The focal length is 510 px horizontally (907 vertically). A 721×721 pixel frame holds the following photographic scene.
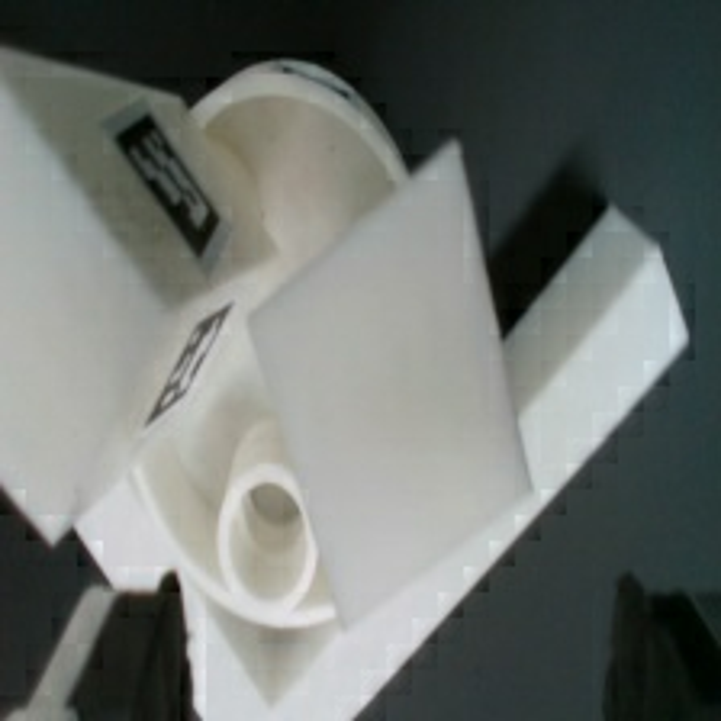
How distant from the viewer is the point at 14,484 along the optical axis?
8.9 cm

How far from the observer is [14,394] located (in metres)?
0.086

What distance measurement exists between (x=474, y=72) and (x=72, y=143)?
12.0 cm

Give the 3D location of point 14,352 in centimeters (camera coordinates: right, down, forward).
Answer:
(-5.8, 0.0, 8.4)

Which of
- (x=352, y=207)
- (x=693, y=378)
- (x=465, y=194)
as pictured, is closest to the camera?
(x=465, y=194)

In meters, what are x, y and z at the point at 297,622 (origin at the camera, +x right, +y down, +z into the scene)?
(-0.023, 0.052, 0.174)

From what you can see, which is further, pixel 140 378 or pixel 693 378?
pixel 693 378

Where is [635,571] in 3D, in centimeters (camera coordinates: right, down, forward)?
(11.0, 5.0, 20.9)

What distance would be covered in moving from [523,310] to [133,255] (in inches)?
5.36

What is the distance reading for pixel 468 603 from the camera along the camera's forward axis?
0.686 ft

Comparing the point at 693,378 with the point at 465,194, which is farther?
the point at 693,378

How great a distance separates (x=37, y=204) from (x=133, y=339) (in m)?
0.018

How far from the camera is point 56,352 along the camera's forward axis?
3.34 inches

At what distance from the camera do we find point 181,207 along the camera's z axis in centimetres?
10.7

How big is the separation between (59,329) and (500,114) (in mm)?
133

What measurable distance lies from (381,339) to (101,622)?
0.152 feet

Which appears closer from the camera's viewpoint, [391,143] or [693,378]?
[391,143]

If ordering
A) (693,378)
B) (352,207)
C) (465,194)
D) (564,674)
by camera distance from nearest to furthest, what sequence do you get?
(465,194) → (352,207) → (693,378) → (564,674)

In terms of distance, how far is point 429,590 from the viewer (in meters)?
0.171

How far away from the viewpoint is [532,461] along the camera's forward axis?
16.1 cm

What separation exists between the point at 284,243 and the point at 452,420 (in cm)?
9.8

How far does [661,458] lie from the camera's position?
19.8 cm

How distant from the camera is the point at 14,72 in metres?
0.080
